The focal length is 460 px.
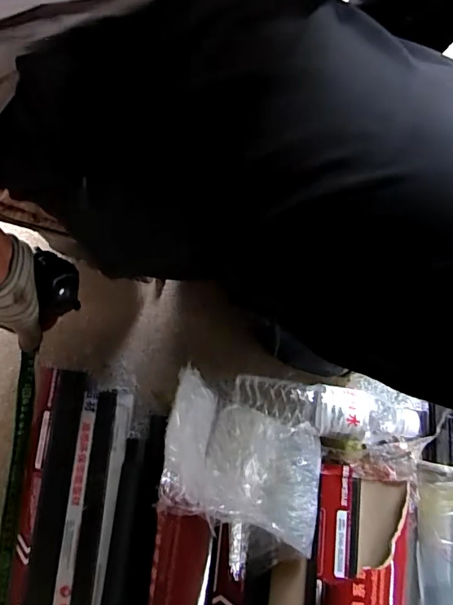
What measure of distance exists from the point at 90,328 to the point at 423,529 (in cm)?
46.8

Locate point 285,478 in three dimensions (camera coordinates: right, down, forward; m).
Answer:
(0.068, 0.201, 0.532)

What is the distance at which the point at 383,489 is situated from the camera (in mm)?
539

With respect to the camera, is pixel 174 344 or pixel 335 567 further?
pixel 174 344

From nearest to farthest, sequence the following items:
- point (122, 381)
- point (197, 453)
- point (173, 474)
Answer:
1. point (173, 474)
2. point (197, 453)
3. point (122, 381)

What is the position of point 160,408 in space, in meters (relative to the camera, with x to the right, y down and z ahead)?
(-0.086, 0.140, 0.610)

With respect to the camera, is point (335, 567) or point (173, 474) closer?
point (173, 474)

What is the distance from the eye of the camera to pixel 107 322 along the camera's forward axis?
0.624 m

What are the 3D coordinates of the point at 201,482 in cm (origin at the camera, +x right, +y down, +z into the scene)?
(-2.5, 18.0, 46.7)

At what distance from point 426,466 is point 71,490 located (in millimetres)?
435

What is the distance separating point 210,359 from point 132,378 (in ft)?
0.348

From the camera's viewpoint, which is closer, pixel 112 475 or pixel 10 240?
pixel 10 240

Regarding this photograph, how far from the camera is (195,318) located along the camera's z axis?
0.622 meters

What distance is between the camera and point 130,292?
24.88 inches

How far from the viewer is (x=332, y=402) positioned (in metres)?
0.552

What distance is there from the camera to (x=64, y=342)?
61.2 centimetres

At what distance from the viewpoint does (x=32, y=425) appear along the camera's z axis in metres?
0.583

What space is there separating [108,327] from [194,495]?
267 mm

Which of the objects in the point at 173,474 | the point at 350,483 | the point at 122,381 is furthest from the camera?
the point at 122,381

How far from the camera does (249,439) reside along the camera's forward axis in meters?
0.521

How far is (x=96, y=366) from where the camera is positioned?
609 millimetres

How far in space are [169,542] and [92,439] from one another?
0.158 metres

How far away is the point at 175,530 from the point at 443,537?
0.292 m
